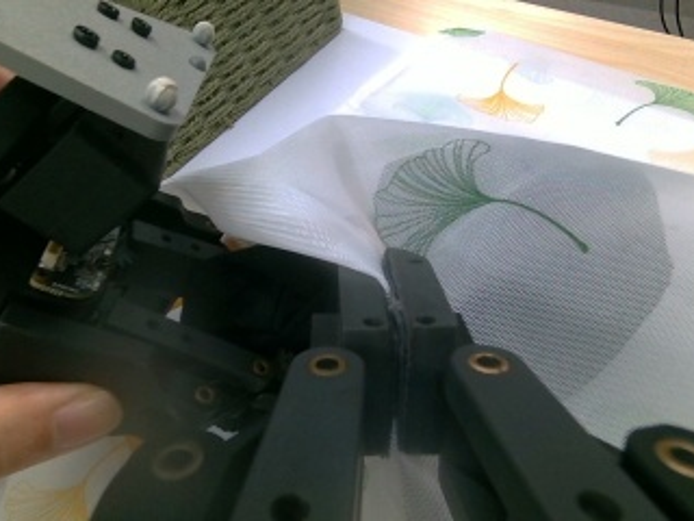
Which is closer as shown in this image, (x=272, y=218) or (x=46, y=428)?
(x=46, y=428)

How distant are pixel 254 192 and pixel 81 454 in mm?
175

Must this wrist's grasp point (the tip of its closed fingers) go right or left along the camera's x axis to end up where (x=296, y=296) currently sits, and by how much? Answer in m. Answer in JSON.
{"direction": "left", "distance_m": 0.024}

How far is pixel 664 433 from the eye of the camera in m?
0.077

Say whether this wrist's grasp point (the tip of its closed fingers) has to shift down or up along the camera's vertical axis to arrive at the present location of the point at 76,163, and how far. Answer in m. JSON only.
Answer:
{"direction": "up", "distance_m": 0.022}

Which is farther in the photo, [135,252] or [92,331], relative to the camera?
[135,252]

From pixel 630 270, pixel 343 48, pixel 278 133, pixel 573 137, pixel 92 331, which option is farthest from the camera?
pixel 343 48

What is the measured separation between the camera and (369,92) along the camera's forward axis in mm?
341

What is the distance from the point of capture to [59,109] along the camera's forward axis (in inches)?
2.97

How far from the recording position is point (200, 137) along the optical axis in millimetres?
338

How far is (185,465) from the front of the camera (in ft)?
0.240

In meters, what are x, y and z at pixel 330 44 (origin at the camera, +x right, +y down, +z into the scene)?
(-0.013, -0.177, 0.385)

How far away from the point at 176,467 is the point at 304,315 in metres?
0.084

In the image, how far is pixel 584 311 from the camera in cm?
21.0

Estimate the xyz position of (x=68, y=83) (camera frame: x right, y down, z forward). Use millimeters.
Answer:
(-38, -24, 62)

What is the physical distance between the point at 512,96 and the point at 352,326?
26.3 cm

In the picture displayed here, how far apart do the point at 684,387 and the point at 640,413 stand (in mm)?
22

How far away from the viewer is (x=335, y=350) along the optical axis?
0.099 m

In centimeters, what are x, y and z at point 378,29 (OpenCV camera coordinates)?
(2.6, -18.9, 38.4)

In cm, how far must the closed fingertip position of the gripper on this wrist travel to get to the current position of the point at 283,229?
4.9

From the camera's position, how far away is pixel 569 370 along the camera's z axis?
7.96 inches

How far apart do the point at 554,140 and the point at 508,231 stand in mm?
92

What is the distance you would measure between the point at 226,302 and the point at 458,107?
0.230m

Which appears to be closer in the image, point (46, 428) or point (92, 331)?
point (46, 428)

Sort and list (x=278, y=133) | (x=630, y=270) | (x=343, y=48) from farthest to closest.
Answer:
(x=343, y=48) → (x=278, y=133) → (x=630, y=270)

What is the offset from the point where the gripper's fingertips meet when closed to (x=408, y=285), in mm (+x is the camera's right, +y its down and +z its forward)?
(9, 0, 10)

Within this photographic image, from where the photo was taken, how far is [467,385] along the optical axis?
86 millimetres
